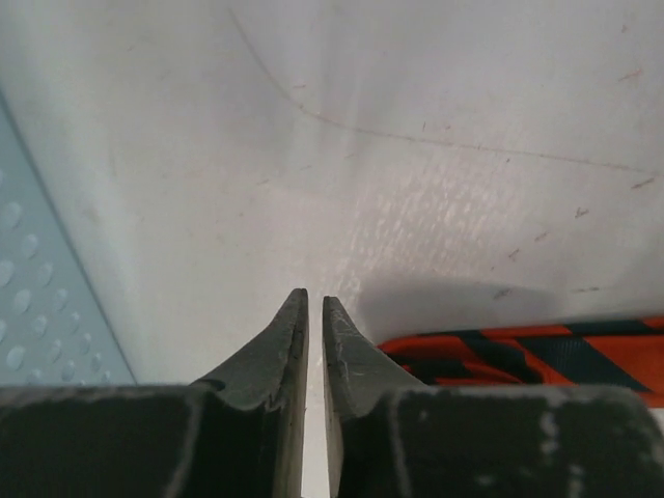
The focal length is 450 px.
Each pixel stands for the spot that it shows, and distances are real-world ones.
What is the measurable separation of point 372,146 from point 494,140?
1.52 inches

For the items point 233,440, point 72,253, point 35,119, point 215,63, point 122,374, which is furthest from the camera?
point 122,374

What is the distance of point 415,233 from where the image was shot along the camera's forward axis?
17.0 cm

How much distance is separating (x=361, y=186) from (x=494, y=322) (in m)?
0.087

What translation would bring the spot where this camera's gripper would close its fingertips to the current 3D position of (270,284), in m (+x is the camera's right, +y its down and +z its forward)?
(-0.020, -0.002, 0.049)

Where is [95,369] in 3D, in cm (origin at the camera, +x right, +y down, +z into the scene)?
(-11.8, 6.0, 21.8)

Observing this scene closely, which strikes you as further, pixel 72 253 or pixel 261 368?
pixel 72 253

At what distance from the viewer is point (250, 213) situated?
17.4cm

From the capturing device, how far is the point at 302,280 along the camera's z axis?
7.65 inches

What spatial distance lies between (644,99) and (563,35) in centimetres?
3.2

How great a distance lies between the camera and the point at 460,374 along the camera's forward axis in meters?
0.199

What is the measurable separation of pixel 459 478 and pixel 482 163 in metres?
0.133

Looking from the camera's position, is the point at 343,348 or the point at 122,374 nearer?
the point at 343,348

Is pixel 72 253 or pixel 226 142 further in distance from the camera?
pixel 72 253

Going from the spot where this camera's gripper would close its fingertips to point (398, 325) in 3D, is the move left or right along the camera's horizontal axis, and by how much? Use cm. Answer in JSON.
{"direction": "right", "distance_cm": 3.7}

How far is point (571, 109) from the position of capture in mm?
134

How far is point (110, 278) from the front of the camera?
0.688ft

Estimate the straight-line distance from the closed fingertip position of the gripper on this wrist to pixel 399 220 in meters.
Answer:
0.047

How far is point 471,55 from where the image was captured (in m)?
0.128

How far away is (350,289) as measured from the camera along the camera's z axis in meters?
0.193

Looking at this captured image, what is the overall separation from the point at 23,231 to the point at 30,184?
1.9 cm

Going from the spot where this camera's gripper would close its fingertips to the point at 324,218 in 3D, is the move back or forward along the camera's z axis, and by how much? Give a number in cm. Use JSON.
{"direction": "forward", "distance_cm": 2.2}

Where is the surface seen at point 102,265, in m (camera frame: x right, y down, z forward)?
(-0.108, 0.008, 0.205)

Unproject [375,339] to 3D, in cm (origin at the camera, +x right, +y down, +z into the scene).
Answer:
(2.0, 4.3, 21.3)

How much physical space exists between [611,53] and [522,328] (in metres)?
0.112

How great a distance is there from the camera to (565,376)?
193mm

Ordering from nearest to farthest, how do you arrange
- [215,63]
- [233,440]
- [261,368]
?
[233,440]
[261,368]
[215,63]
